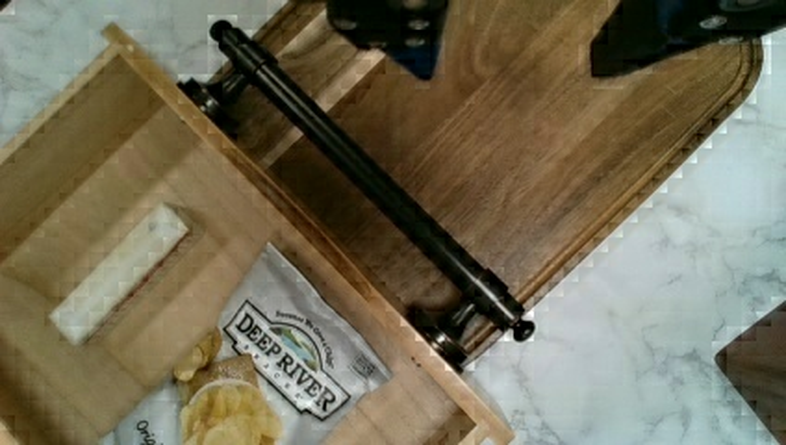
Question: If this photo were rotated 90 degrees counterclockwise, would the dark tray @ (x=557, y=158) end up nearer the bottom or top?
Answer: top

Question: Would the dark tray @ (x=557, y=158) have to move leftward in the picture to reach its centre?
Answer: yes

